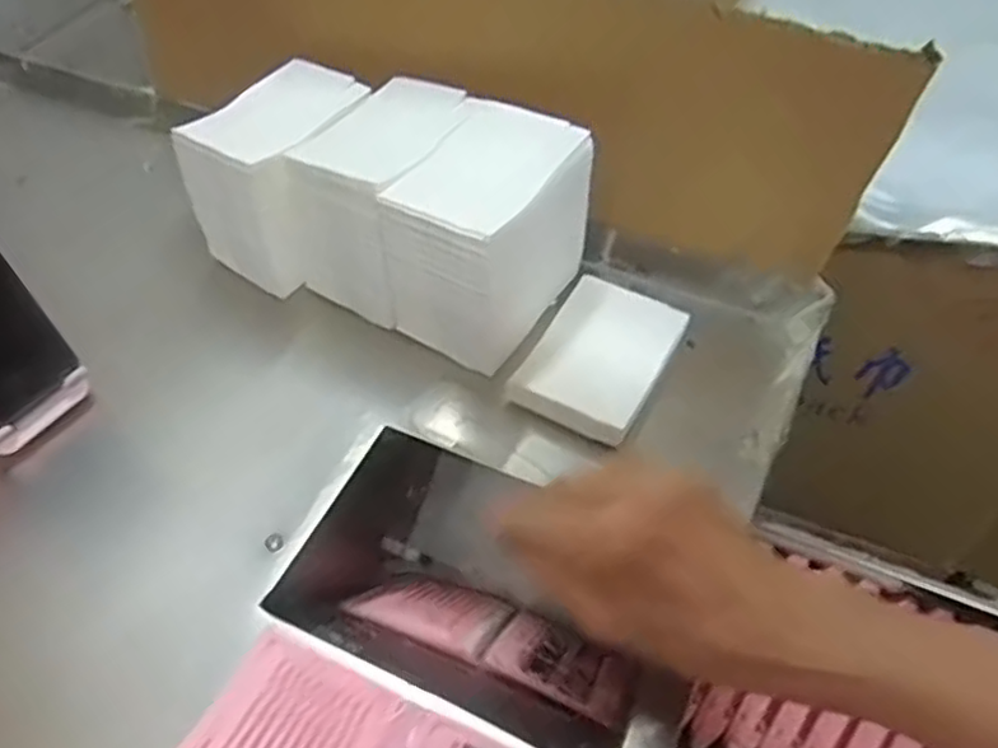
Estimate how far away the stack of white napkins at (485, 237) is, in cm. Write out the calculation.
Edge pixels: (487, 100), (487, 377)
Real size ≈ 15.2 cm
Apparent size = 377 − 100 = 277 px
Focal length ≈ 780 px
Distance from the camera = focal length × real size / apparent size = 780 × 15.2 / 277 = 42.8 cm
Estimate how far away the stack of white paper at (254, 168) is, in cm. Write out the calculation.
Edge pixels: (307, 60), (234, 272)
Real size ≈ 14.0 cm
Apparent size = √((307 − 234)² + (272 − 60)²) = 224 px
Distance from the camera = focal length × real size / apparent size = 780 × 14.0 / 224 = 48.8 cm
